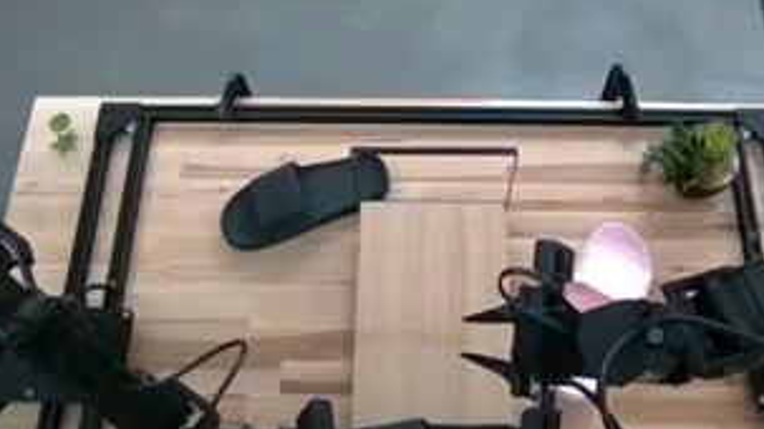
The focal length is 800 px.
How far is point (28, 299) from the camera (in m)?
0.69
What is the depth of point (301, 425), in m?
0.86
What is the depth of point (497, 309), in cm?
73.8
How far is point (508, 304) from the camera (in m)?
0.73
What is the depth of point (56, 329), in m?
0.70
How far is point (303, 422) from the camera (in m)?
0.86
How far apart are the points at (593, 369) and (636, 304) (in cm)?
9.9
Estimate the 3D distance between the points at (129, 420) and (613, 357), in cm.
47.2
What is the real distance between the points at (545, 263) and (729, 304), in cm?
15.5
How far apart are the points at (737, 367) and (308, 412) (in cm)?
43.8
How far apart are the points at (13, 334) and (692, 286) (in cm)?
56.4
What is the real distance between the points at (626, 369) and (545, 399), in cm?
13.9
